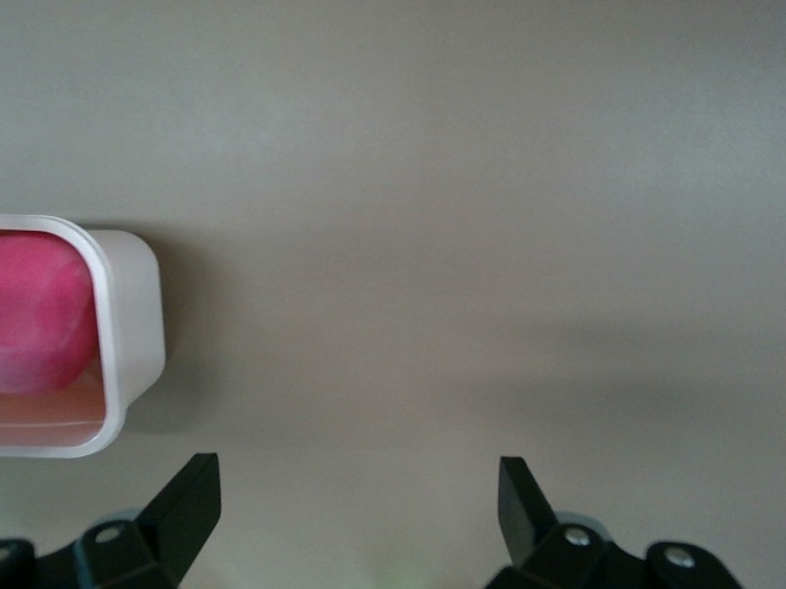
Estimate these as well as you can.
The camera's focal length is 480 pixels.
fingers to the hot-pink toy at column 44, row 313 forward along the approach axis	267 millimetres
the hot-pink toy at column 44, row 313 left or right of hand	left
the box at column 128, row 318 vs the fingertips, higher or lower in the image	higher
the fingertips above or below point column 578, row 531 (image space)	above
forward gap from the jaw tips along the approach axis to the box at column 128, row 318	310 millimetres
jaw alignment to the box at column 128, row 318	left by 252 millimetres / up by 2 millimetres
